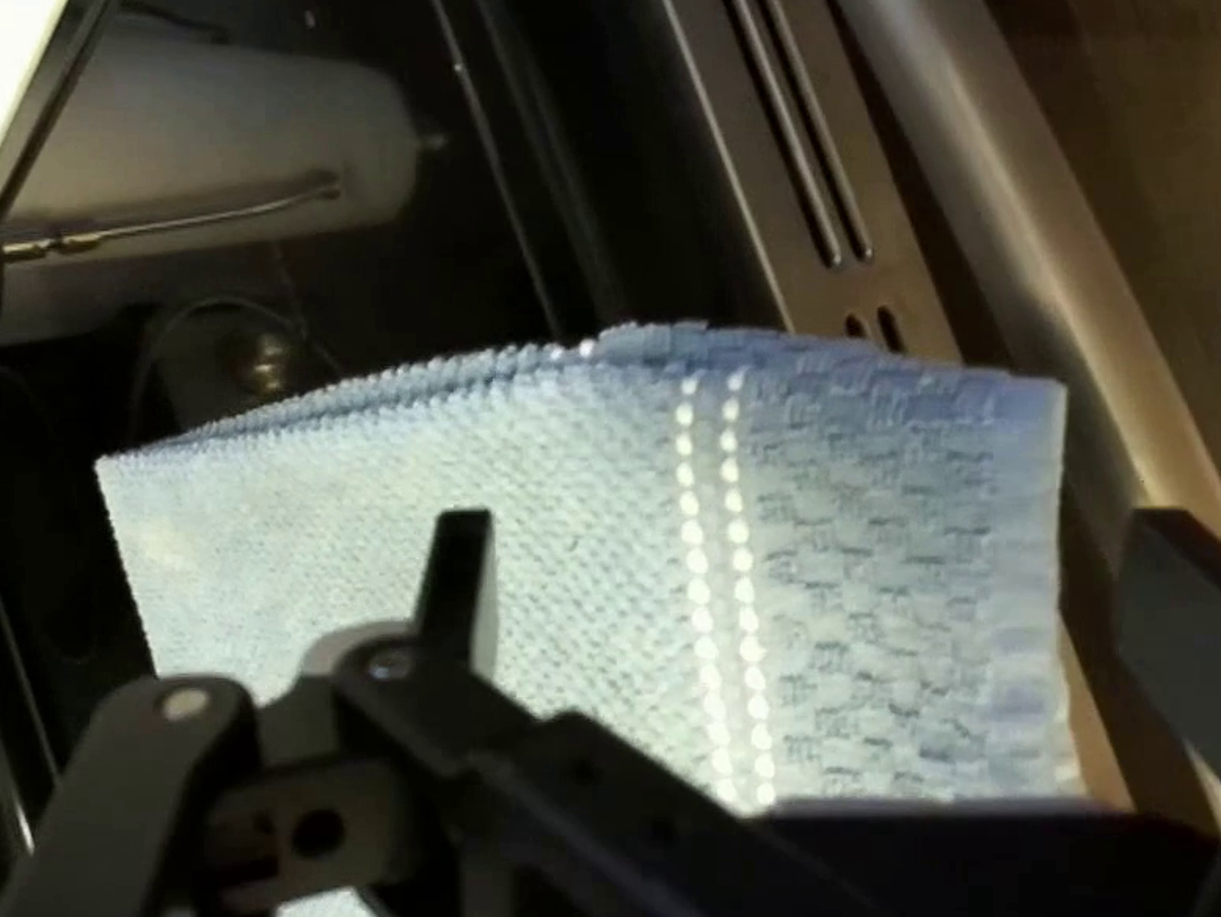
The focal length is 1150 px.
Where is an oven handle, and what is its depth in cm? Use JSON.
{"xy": [1047, 242], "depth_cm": 24.1}
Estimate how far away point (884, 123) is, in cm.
31.2
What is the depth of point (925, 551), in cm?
19.5
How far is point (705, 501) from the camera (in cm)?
21.5
